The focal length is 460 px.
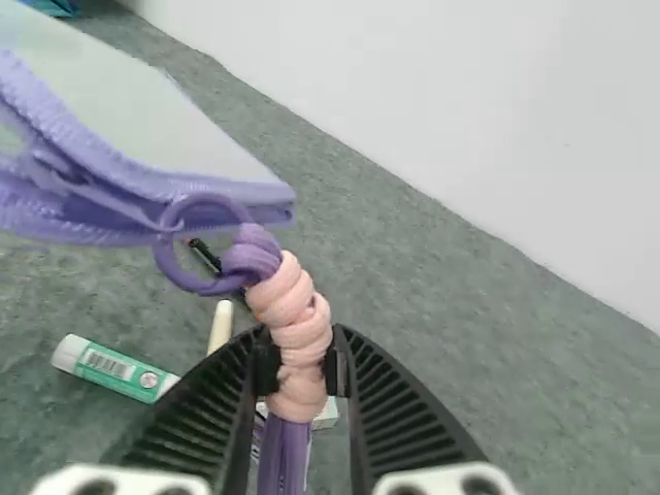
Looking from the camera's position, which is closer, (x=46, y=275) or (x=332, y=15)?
(x=46, y=275)

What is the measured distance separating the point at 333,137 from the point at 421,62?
0.439 ft

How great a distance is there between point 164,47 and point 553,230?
49.4cm

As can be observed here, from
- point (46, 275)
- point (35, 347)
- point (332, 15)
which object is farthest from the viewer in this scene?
point (332, 15)

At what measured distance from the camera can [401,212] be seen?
50.3 cm

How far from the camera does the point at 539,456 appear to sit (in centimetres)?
35.1

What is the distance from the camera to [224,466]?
0.264 feet

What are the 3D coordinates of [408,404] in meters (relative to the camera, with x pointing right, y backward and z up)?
(0.014, -0.096, -0.032)

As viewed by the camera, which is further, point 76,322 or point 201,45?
point 201,45

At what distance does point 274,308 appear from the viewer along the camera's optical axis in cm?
11.8

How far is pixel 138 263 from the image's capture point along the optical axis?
0.335 m

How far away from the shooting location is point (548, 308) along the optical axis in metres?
0.483

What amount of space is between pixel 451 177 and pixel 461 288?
14.3 centimetres

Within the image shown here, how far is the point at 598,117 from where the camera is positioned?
44.7 cm

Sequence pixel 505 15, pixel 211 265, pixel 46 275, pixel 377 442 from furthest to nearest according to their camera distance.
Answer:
pixel 505 15
pixel 211 265
pixel 46 275
pixel 377 442

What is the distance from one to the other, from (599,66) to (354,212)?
0.262m

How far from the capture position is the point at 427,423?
0.090 meters

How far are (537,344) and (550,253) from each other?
0.140 m

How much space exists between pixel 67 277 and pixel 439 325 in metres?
0.288

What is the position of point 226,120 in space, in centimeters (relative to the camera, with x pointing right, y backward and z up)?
(-12.2, -49.7, 13.7)

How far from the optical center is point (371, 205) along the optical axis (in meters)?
0.491

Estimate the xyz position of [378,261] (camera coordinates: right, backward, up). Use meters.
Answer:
(0.036, -0.434, -0.013)

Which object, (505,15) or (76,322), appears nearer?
(76,322)
